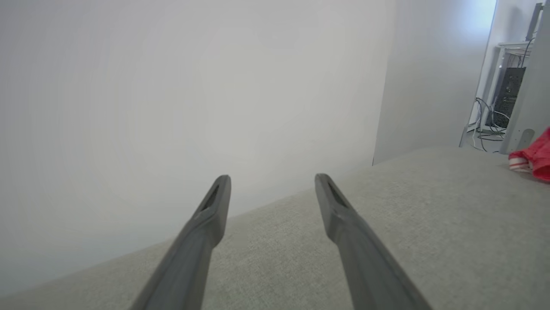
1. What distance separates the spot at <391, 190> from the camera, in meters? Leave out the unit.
0.296
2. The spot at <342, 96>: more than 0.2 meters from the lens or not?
Yes
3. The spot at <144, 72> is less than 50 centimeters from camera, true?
Yes
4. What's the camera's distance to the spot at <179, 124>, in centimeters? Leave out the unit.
34.1
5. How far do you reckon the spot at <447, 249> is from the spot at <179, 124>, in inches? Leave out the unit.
14.5
